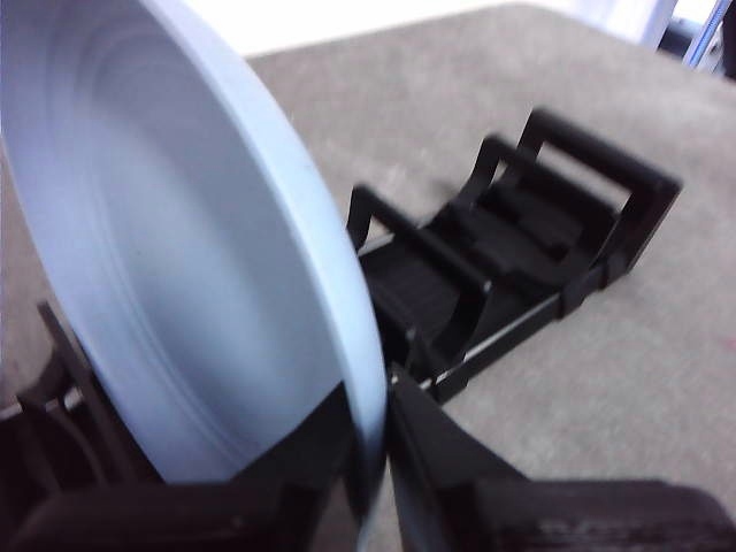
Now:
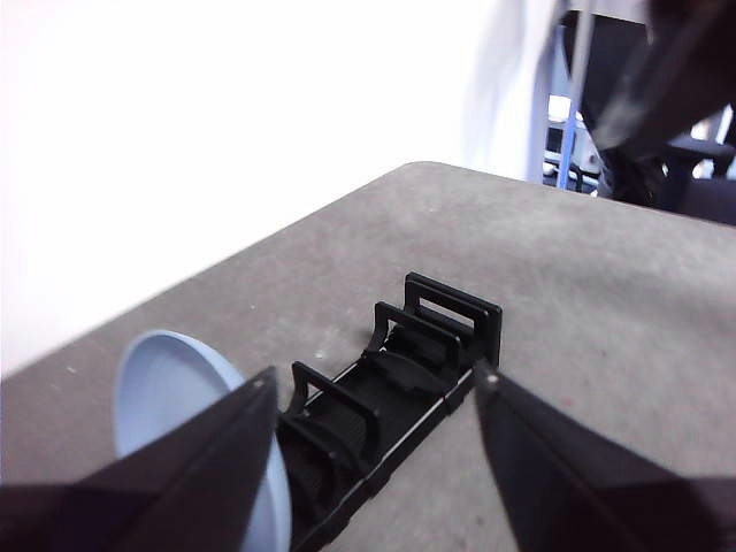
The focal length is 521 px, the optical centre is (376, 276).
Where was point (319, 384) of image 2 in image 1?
[392, 224]
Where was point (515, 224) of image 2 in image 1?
[654, 101]
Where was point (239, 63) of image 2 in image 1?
out of view
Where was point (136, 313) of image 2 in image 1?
hidden
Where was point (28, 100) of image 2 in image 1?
out of view
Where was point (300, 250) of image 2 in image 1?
[365, 65]
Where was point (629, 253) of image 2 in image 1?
out of view
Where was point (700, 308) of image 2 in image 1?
out of view
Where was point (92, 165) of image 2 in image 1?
out of view
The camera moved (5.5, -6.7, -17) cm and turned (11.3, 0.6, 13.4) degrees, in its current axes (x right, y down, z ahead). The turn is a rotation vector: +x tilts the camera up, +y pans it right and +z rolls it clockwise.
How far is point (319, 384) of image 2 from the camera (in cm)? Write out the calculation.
Same point in image 1: (392, 224)
Lens distortion: small
Without the rotation = (392, 224) rotated by (-11.3, -0.6, -13.4) degrees = (386, 324)
Shift in x = 386 − 319 = 67 px
Pixels from centre = 386 − 376 = 10 px
Depth = (focal length × move right − pixels from centre × move ahead) / shift = (521 × 5.5 − 10 × (-17)) / 67 = (2865.5 − (-170)) / 67 = 3035.5 / 67 = 45.3 cm
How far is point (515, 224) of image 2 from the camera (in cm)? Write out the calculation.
Same point in image 1: (654, 101)
Lens distortion: small
Without the rotation = (654, 101) rotated by (-11.3, -0.6, -13.4) degrees = (598, 155)
Shift in x = 598 − 515 = 83 px
Pixels from centre = 598 − 376 = 222 px
Depth = (focal length × move right − pixels from centre × move ahead) / shift = (521 × 5.5 − 222 × (-17)) / 83 = (2865.5 − (-3774)) / 83 = 6639.5 / 83 = 80.0 cm
